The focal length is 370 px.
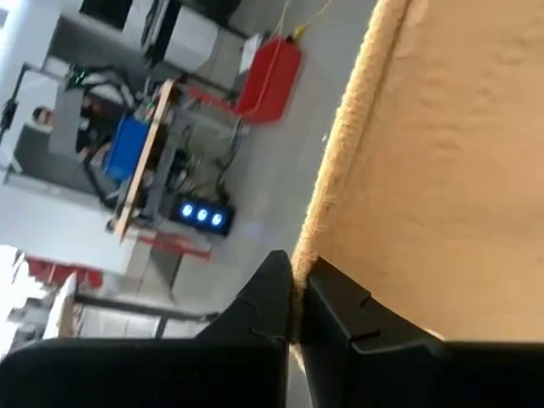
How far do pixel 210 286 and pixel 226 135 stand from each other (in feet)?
5.032

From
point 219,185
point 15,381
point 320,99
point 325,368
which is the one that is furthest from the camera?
point 219,185

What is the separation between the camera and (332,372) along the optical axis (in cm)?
6.8

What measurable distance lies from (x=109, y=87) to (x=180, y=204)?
4.059ft

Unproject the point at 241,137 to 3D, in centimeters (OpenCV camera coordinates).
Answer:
(-29.3, -63.1, 350.0)

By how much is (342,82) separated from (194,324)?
1.880 meters

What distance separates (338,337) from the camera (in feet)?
0.212

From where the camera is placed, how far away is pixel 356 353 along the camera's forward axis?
57mm

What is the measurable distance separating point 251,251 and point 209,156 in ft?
4.868

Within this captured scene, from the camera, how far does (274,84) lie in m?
2.879

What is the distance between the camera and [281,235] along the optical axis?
7.455 feet

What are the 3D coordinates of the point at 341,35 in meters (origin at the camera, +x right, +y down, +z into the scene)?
(0.465, -1.135, 2.508)

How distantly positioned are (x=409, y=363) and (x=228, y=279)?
106.01 inches

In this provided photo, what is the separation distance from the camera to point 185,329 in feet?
8.631

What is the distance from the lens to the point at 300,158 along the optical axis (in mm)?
2408

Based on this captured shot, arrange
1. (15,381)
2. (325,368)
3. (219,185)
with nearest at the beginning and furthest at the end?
(15,381) → (325,368) → (219,185)

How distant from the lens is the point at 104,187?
3.383 meters

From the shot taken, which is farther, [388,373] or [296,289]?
[296,289]

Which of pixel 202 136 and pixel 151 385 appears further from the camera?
pixel 202 136

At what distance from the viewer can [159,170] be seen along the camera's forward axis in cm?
318.8

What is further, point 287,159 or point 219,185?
point 219,185

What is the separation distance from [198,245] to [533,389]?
329.1 cm

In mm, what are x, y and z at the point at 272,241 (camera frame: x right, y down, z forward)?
(-1, 242, 2337)
